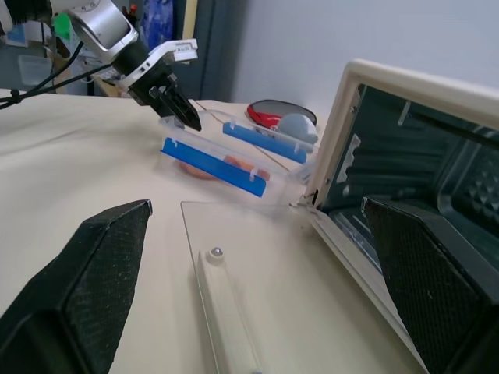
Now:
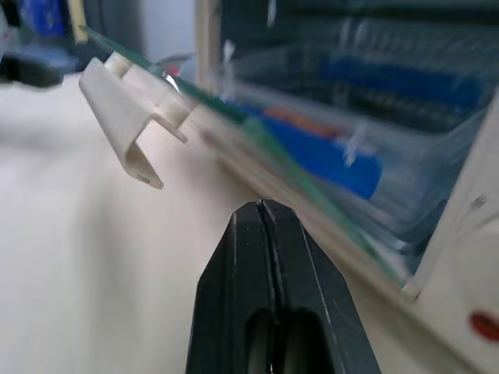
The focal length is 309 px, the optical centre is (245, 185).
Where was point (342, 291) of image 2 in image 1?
on the gripper
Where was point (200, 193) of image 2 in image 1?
[299, 265]
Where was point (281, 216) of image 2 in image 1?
on the gripper
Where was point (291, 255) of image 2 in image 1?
on the gripper
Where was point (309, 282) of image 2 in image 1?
on the gripper
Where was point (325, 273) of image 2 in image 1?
on the gripper
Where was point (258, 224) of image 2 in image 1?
on the gripper
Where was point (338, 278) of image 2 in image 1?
on the gripper
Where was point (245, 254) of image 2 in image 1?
on the gripper
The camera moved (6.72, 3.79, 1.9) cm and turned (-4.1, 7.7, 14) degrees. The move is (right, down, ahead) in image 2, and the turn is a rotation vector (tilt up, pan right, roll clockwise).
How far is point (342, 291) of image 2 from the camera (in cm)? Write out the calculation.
Match in image 1: it moves with the camera, so can't triangulate
Estimated depth ≈ 6.2 cm
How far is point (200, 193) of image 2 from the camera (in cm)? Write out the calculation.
Match in image 1: (299, 265)
Lens distortion: small
Without the rotation = (299, 265) rotated by (4.1, -7.7, -14) degrees = (271, 231)
Disparity in x = 271 - 200 = 71 px
Pixels from centre = 271 - 245 = 26 px
Depth = (focal length * move right - pixels from centre * move ahead) / disparity = (309 * 6.72 - 26 * 1.9) / 71 = (2076.48 - 49.4) / 71 = 2027.08 / 71 = 28.6 cm
